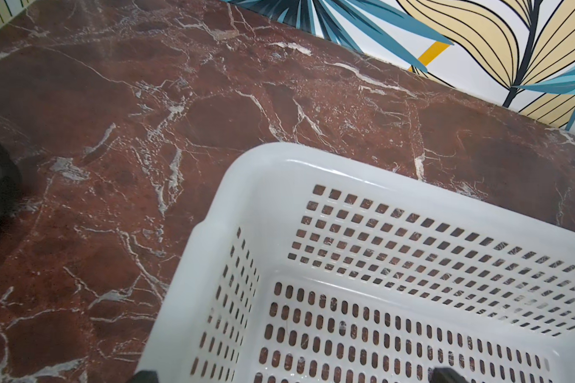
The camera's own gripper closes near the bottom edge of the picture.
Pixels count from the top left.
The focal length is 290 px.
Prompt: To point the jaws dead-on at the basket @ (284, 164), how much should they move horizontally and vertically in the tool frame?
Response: left: 0.5 centimeters, then up: 4.1 centimeters

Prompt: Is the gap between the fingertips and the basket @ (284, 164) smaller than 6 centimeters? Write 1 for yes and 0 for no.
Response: 0

